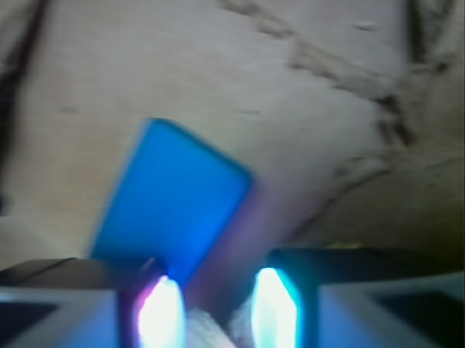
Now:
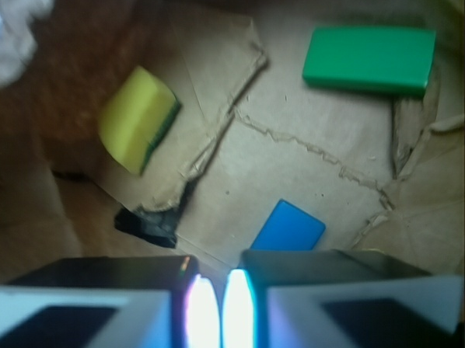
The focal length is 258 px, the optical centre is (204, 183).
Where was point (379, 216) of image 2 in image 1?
[371, 159]
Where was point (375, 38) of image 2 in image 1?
out of view
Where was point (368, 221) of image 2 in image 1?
[344, 170]
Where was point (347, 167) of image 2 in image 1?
[309, 45]
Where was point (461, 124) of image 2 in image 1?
out of view
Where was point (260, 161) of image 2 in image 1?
[129, 40]
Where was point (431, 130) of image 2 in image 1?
out of view
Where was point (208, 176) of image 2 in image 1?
[38, 78]
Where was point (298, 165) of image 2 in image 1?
[204, 43]
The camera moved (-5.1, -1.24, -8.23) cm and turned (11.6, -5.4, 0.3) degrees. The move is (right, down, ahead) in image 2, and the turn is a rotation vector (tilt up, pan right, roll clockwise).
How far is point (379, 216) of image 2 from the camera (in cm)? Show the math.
Same point in image 1: (371, 159)
Lens distortion: too large to triangulate
Estimated depth ~ 14.0 cm
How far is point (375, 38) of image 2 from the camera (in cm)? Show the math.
Same point in image 1: out of view, so can't triangulate
Estimated depth ~ 12.0 cm
